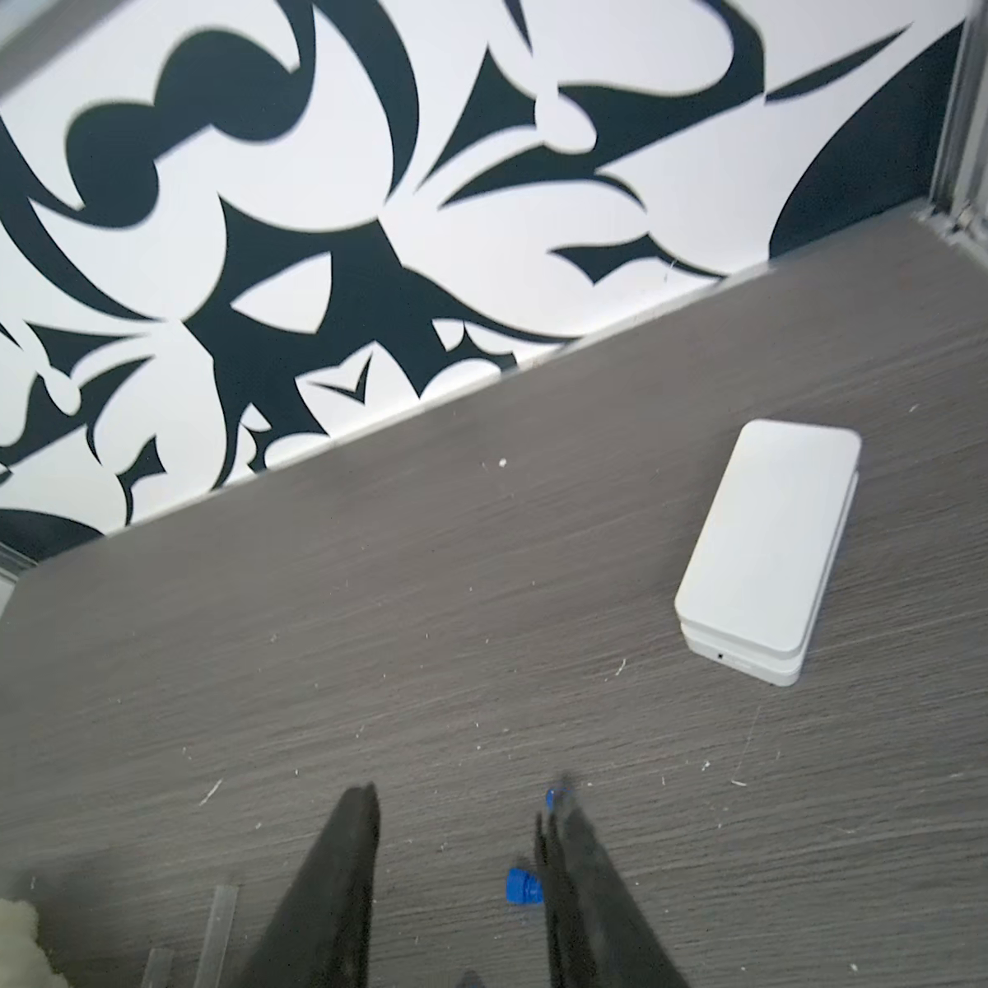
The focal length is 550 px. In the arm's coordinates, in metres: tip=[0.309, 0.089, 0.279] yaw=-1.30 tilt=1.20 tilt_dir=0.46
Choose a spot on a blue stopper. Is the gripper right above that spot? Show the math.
Blue stopper: pixel (523, 890)
Spot straight below the gripper: (708, 932)
Error right in the image: about -0.094 m
Error up in the image: about 0.019 m
Image right, in the arm's axes = (cos(yaw), sin(yaw)) = (cos(-1.30), sin(-1.30)) = (0.267, -0.964)
Image up, in the arm's axes = (-sin(yaw), cos(yaw)) = (0.964, 0.267)
Move = error right * image right + error up * image up = -0.094 * (0.267, -0.964) + 0.019 * (0.964, 0.267) = (-0.007, 0.096) m
Goal = tip + move = (0.309, 0.089) + (-0.007, 0.096) = (0.302, 0.185) m
Length of the move = sqrt((-0.007)^2 + 0.096^2) = 0.096 m
Lined up (within 0.02 m)? 0.096 >= 0.02, so no
